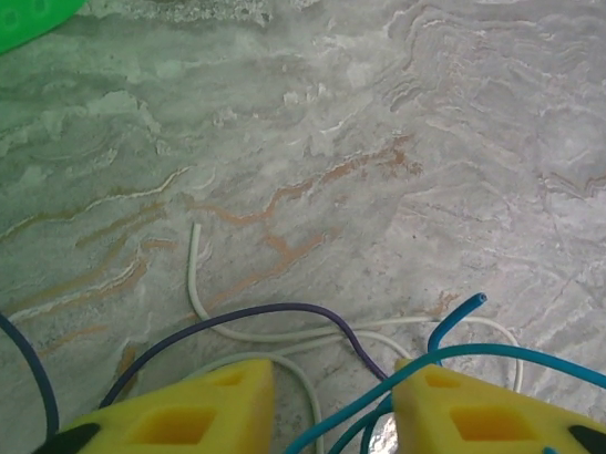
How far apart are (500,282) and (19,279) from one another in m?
0.134

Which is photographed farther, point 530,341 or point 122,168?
point 530,341

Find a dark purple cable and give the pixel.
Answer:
(266,309)

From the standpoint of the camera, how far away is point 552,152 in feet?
0.535

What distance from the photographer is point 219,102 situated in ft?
0.422

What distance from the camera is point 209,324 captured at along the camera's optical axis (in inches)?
4.35

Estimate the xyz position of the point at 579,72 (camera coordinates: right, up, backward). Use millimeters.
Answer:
(122, 68, -182)

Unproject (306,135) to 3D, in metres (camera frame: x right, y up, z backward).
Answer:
(0.001, 0.028, -0.134)

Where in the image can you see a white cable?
(193, 271)

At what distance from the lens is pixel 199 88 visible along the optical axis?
0.128m

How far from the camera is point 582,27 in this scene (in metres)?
0.192

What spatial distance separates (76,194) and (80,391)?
0.153 feet

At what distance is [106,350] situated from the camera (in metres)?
0.103

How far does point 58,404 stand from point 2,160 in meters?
0.059

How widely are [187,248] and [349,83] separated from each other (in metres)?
0.076

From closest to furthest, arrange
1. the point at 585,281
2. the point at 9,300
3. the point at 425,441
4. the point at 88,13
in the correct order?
the point at 425,441 < the point at 9,300 < the point at 88,13 < the point at 585,281

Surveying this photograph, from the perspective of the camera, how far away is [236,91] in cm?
13.1

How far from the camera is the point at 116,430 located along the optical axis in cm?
6.4

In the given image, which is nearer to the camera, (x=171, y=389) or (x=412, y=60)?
(x=171, y=389)

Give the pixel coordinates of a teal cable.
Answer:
[541,358]
